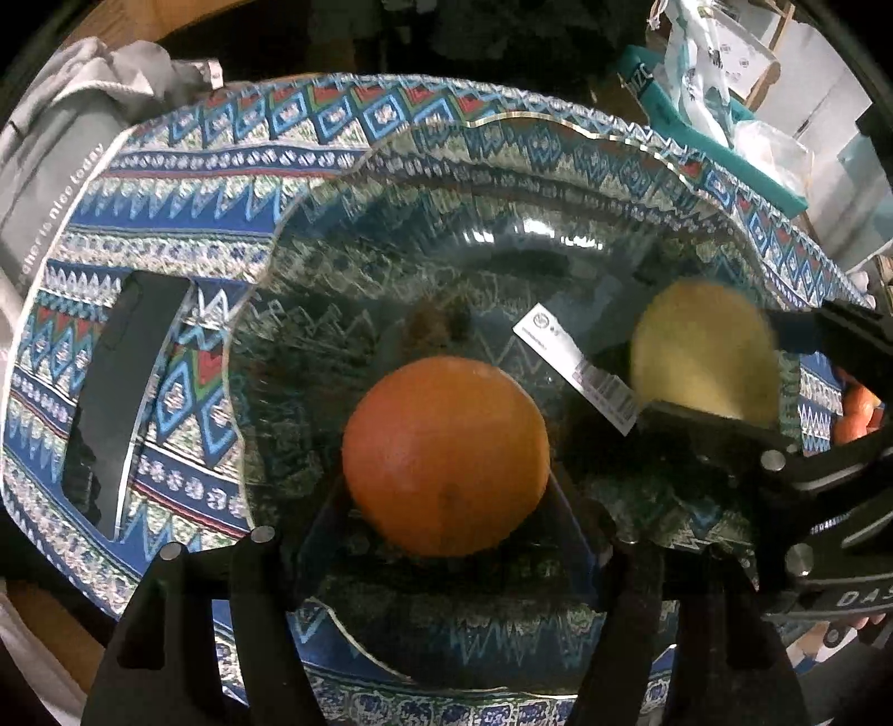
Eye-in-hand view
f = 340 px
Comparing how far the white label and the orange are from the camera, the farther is the white label.
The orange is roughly 58 mm across.
